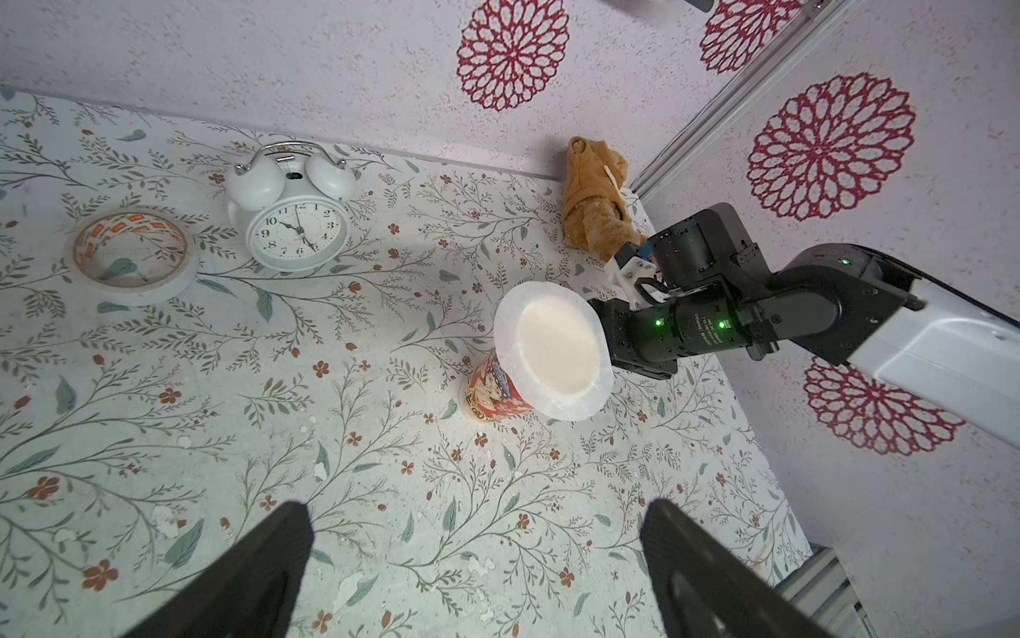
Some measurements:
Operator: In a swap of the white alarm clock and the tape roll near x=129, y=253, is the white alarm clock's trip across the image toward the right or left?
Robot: Left.
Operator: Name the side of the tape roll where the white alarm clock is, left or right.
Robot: Right.
